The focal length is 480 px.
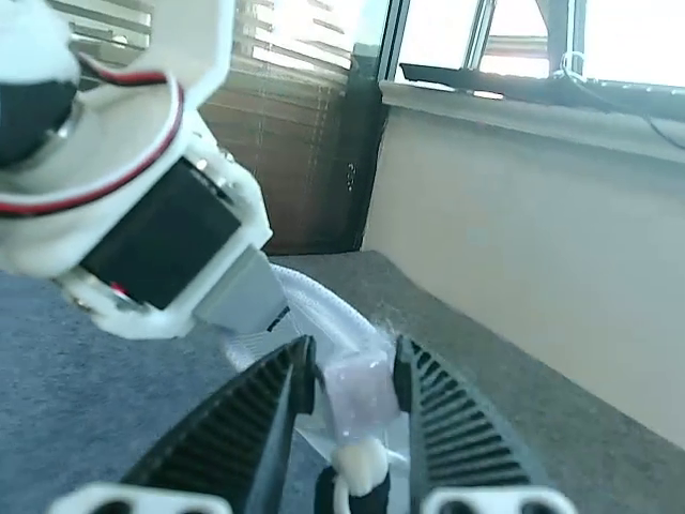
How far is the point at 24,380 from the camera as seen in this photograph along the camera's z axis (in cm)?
36.3

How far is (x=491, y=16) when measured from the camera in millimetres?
802

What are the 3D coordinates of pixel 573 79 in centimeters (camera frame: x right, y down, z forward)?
(20.8, -17.0, 46.4)

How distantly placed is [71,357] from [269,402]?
0.373m

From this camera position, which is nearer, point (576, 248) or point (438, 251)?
point (576, 248)

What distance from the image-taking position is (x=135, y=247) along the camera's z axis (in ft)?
0.379

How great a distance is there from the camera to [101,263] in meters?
0.113

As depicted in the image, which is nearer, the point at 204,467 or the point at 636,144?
the point at 204,467

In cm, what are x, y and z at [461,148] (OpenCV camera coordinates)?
(13.4, -13.8, 60.9)

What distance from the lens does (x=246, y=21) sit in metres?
0.611

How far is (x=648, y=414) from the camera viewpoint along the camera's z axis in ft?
1.484

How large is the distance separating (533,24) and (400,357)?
926mm

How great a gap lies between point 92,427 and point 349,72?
55.9 centimetres

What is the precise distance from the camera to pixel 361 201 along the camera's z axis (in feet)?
2.543

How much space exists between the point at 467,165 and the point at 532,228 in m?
0.121

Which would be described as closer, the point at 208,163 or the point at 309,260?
the point at 208,163

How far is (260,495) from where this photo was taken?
0.085 m

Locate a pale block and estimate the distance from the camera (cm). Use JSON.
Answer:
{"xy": [359, 395], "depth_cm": 11.7}
